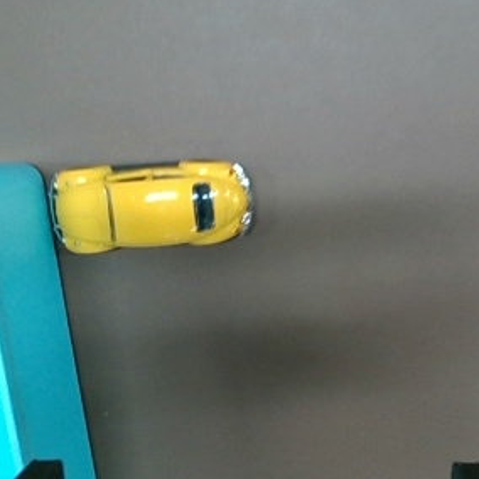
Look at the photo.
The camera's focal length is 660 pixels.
longest side of the yellow beetle car ... 4.3 inches.
breadth of the yellow beetle car ... 1.7 inches.
